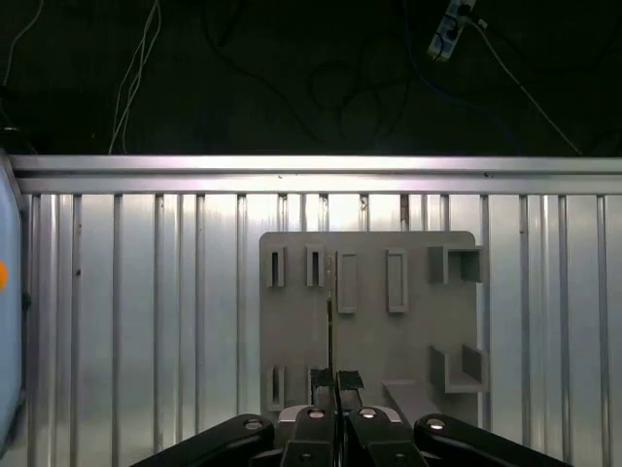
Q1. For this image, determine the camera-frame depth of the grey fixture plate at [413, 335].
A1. Roughly 0.365 metres.

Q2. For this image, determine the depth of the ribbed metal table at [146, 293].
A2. Roughly 0.369 metres.

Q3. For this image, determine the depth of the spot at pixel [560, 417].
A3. Roughly 0.374 metres.

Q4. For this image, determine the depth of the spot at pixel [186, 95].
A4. Roughly 1.200 metres.

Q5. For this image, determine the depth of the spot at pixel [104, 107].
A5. Roughly 1.200 metres.

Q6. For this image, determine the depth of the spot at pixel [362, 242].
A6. Roughly 0.367 metres.

